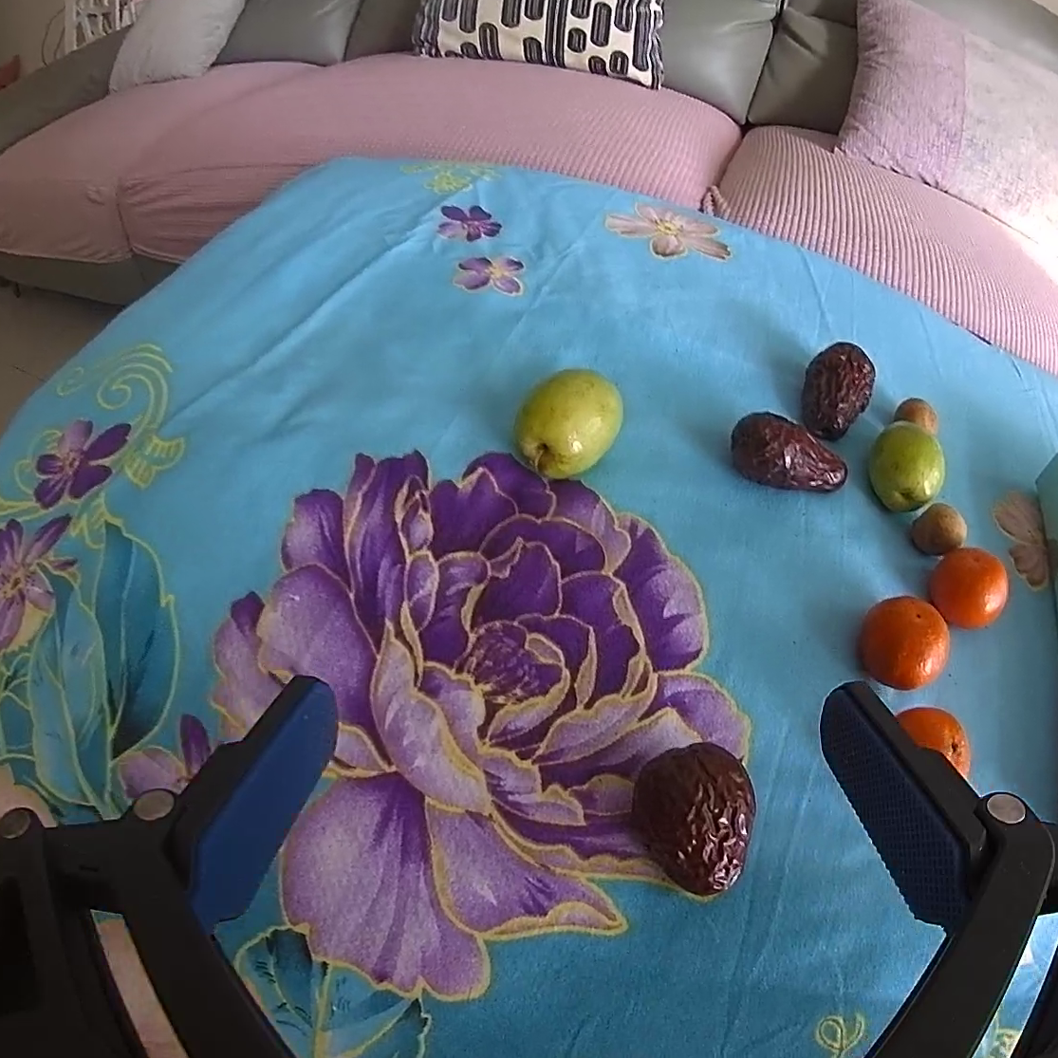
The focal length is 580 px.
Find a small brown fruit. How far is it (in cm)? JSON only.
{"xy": [938, 528], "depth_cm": 22.4}
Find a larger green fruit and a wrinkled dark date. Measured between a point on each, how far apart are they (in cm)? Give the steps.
Larger green fruit: at (567, 433), depth ≈ 21.7 cm
Wrinkled dark date: at (694, 817), depth ≈ 13.7 cm
Gap across the image ≈ 11.5 cm
Depth gap = 21.7 - 13.7 = 8.0 cm
Distance = √(gap across the image² + depth gap²) = √(11.5² + 8.0²) = 14.0 cm
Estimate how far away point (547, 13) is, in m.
0.604
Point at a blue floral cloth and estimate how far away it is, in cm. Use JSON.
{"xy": [338, 336], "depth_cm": 26.2}
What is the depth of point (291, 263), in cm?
29.3
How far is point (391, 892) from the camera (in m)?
0.133
